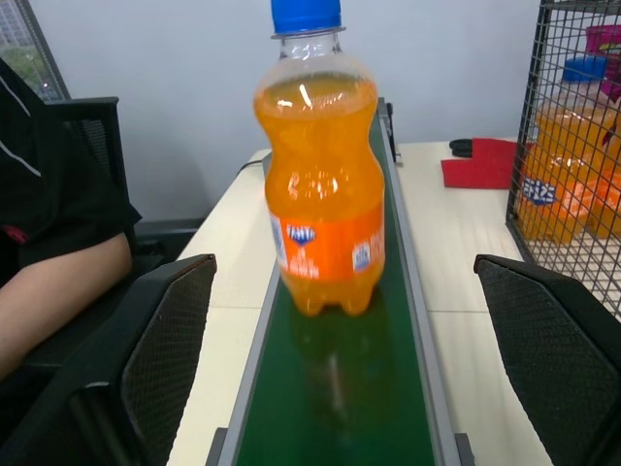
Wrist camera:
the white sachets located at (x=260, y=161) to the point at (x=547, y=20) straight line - white sachets not visible
bottle position in the image - (x=326, y=195)
